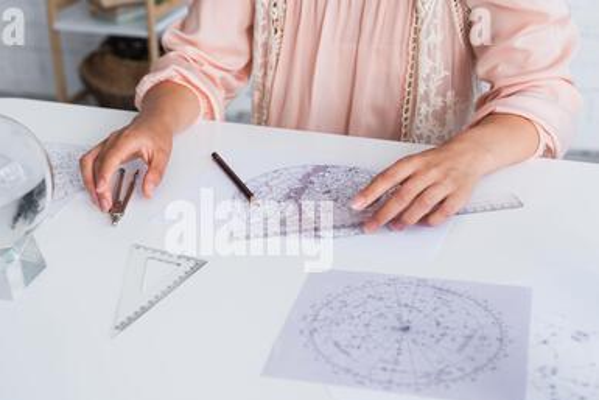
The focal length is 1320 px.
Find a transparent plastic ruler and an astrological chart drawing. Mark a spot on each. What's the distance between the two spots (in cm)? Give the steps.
Transparent plastic ruler: pixel (150, 282), depth ~ 150.0 cm
Astrological chart drawing: pixel (409, 336), depth ~ 139.4 cm
Difference across the image ~ 28.8 cm
Depth difference = 150.0 - 139.4 = 10.6 cm
Straight-line distance = sqrt(difference across the image**2 + depth difference**2) = sqrt(28.8**2 + 10.6**2) = 30.7 cm
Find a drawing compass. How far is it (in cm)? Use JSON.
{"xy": [120, 200], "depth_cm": 167.2}
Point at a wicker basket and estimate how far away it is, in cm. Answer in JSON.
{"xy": [112, 78], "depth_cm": 360.0}
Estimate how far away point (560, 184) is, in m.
1.67
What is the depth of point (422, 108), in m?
1.96
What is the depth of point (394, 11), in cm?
192.0
